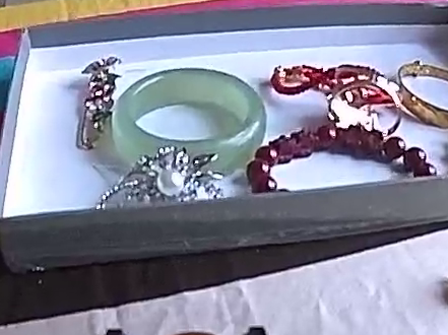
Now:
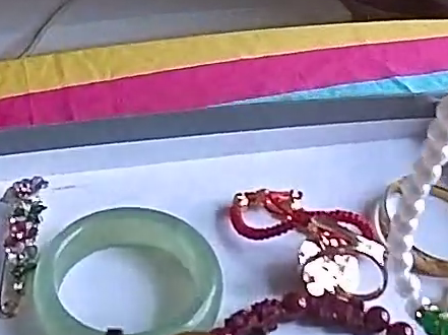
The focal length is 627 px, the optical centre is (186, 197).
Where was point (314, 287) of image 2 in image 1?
[341, 123]
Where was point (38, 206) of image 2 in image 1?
[113, 75]
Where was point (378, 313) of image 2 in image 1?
[395, 141]
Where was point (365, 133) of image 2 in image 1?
[382, 35]
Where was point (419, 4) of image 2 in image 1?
out of view
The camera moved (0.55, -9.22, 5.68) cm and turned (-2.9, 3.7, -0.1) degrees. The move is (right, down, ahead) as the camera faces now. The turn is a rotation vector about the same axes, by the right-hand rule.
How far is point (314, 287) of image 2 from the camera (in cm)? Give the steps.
In image 1: (341, 123)
Lens distortion: small
Corrected for the turn = (341, 123) rotated by (2.9, -3.7, 0.1) degrees = (300, 92)
Parallax in y = 92 - 287 = -195 px
Pixels from centre = 92 - 197 = -105 px
Depth = (focal length · move down - pixels from centre · move ahead) / parallax = (627 · (-9.22) - (-105) · 5.68) / (-195) = (-5780.94 - (-596.4)) / (-195) = -5184.54 / (-195) = 26.6 cm
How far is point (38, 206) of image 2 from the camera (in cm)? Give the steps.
In image 1: (113, 75)
Lens distortion: small
Corrected for the turn = (113, 75) rotated by (2.9, -3.7, 0.1) degrees = (71, 40)
Parallax in y = 40 - 206 = -166 px
Pixels from centre = 40 - 197 = -157 px
Depth = (focal length · move down - pixels from centre · move ahead) / parallax = (627 · (-9.22) - (-157) · 5.68) / (-166) = (-5780.94 - (-891.76)) / (-166) = -4889.18 / (-166) = 29.5 cm
